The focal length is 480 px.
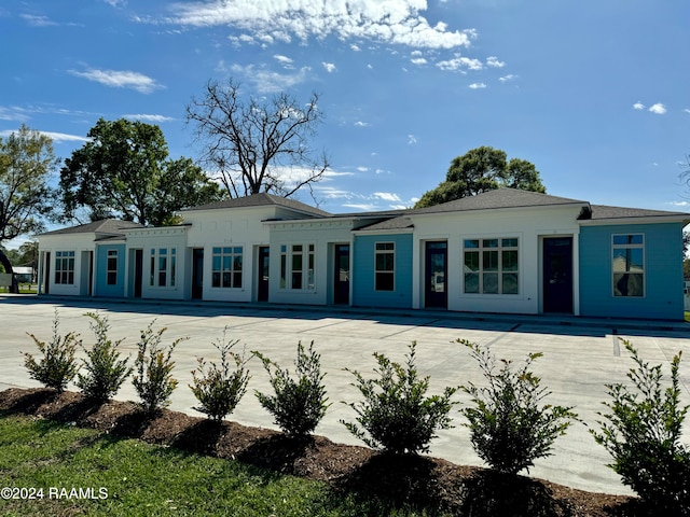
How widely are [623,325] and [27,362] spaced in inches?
585

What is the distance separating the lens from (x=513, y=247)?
59.2 feet

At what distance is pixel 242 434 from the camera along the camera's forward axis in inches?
181

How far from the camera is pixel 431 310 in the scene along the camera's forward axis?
19266 mm

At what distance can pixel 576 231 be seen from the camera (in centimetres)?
1692

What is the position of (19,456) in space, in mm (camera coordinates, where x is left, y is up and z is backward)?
(2747, -1672, -4082)

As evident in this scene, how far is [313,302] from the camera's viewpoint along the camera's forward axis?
22344mm

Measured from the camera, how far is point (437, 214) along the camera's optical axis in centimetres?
1928

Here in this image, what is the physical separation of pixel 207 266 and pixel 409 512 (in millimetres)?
23720

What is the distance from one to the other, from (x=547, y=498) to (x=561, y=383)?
14.2 ft

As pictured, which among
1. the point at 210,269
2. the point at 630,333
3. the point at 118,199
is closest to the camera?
the point at 630,333

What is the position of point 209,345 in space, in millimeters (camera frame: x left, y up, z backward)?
(3079, -1975, -10992)

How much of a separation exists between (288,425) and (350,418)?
1313 millimetres

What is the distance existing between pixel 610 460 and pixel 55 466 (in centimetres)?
474

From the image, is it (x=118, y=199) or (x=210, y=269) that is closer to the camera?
(x=210, y=269)

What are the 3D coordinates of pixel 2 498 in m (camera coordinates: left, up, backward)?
(2.39, -1.67, -3.37)

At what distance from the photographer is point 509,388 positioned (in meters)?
3.67

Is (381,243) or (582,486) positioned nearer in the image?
(582,486)

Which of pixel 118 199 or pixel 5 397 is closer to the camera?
pixel 5 397

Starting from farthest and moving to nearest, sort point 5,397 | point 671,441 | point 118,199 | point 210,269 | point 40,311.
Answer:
point 118,199 → point 210,269 → point 40,311 → point 5,397 → point 671,441

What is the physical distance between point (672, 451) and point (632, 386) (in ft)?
15.7

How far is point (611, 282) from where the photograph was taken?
16.4 m

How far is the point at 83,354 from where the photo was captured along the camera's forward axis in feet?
31.1
